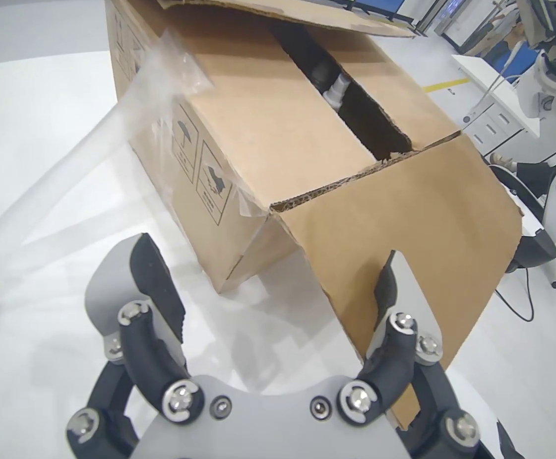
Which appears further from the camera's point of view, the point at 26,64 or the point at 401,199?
the point at 26,64

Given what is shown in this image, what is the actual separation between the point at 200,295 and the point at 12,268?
0.17m

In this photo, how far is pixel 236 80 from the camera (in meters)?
0.15

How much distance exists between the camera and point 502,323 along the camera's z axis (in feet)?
4.47

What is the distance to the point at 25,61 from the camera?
28.8 cm

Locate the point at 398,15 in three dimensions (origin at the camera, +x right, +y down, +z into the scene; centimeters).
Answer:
(197.6, -354.0, 383.9)

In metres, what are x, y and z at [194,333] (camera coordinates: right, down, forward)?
(-0.080, 0.101, 0.219)

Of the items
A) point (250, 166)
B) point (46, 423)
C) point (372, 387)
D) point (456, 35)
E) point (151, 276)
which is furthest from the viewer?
point (456, 35)

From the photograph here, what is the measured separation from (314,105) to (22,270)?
283 mm

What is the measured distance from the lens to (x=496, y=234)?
206mm

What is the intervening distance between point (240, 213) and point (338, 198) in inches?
2.17

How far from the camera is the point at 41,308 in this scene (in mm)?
183

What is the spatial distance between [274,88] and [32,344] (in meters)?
0.27

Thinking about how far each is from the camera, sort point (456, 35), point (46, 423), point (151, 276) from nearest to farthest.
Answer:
point (151, 276), point (46, 423), point (456, 35)

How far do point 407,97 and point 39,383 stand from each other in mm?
427

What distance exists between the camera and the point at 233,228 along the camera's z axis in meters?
0.15

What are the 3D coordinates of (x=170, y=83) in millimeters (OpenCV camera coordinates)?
(-62, -85, 135)

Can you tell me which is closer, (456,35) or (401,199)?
(401,199)

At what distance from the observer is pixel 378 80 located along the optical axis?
25.3cm

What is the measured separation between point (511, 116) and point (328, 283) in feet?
5.30

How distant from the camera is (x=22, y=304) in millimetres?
178

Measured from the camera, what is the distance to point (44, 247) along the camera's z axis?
0.671 ft

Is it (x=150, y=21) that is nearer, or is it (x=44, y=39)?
(x=150, y=21)
